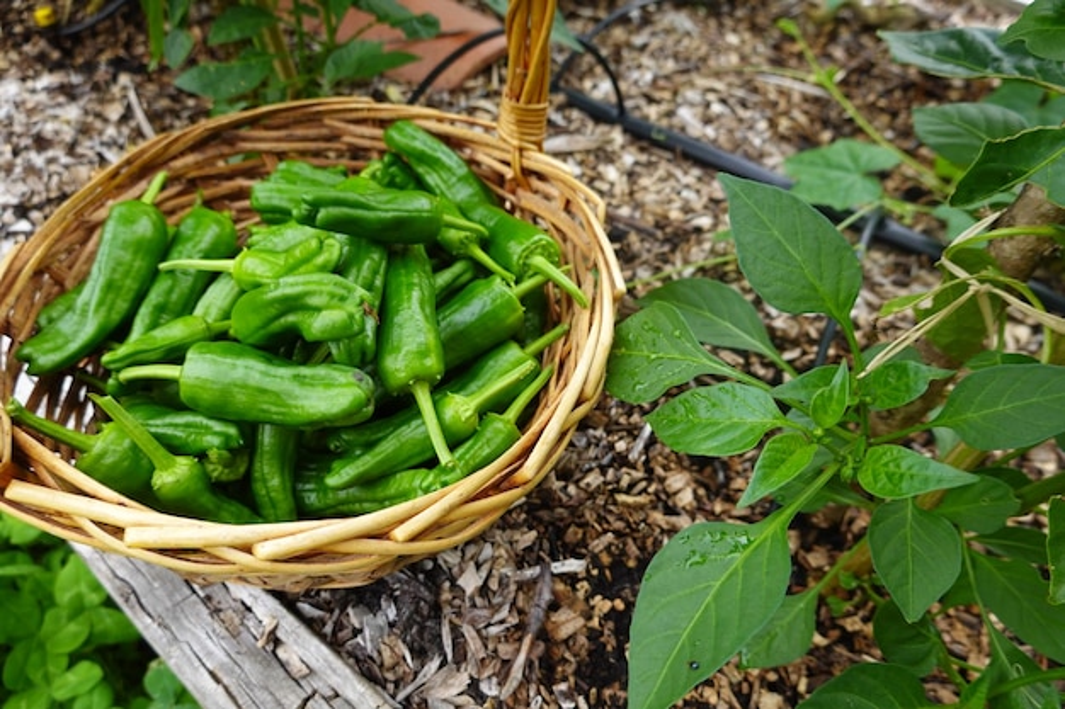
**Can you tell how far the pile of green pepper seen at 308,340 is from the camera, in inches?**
17.1

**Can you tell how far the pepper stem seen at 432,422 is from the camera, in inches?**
16.8

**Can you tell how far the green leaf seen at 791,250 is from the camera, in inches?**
16.3

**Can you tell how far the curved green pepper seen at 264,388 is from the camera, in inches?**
16.9

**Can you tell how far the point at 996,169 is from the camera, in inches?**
14.6

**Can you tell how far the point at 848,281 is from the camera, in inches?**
16.4

